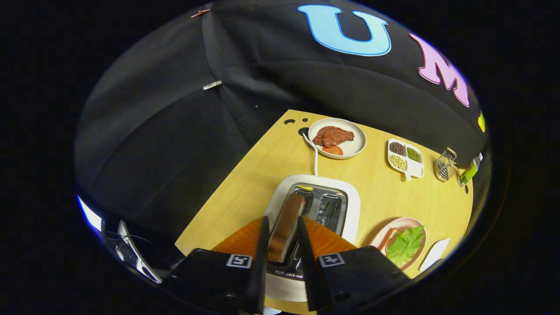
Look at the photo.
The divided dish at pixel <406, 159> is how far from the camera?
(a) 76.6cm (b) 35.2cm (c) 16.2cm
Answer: b
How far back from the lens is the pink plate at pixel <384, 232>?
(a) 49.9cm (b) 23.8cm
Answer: b
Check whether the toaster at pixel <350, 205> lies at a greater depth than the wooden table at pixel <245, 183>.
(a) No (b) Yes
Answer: a
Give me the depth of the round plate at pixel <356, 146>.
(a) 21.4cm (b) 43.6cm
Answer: b
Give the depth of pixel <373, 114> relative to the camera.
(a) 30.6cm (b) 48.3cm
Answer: b
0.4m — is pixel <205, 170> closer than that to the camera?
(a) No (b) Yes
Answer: a
